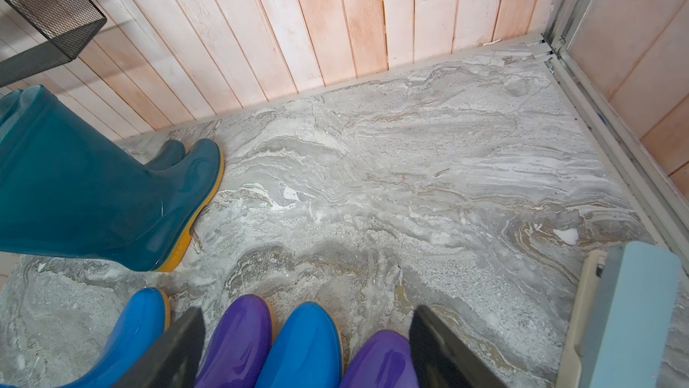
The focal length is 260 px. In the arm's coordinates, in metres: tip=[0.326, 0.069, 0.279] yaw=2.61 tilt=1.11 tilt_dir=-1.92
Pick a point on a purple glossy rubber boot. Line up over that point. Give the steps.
Purple glossy rubber boot: at (241, 339)
Spot straight below the gripper: (386, 355)
Error right in the image ~ -0.164 m
Error up in the image ~ 0.015 m
Image right, in the arm's axes = (cos(yaw), sin(yaw)) = (cos(2.61), sin(2.61)) = (-0.862, 0.507)
Image up, in the arm's axes = (-sin(yaw), cos(yaw)) = (-0.507, -0.862)
Move = error right * image right + error up * image up = -0.164 * (-0.862, 0.507) + 0.015 * (-0.507, -0.862) = (0.134, -0.096) m
Target = tip + move = (0.326, 0.069) + (0.134, -0.096) = (0.460, -0.027) m
Length of the move = sqrt(0.134**2 + (-0.096)**2) = 0.165 m
Lined up before moving (within 0.02 m)? 0.165 >= 0.02, so no
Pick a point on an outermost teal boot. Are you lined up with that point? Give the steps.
Outermost teal boot: at (47, 191)
Spot straight below the gripper: (386, 355)
Error right in the image ~ -0.325 m
Error up in the image ~ 0.135 m
Image right, in the arm's axes = (cos(yaw), sin(yaw)) = (cos(2.61), sin(2.61)) = (-0.862, 0.507)
Image up, in the arm's axes = (-sin(yaw), cos(yaw)) = (-0.507, -0.862)
Move = error right * image right + error up * image up = -0.325 * (-0.862, 0.507) + 0.135 * (-0.507, -0.862) = (0.212, -0.281) m
Target = tip + move = (0.326, 0.069) + (0.212, -0.281) = (0.538, -0.212) m
Length of the move = sqrt(0.212**2 + (-0.281)**2) = 0.352 m
Lined up (within 0.02 m)? 0.352 >= 0.02, so no
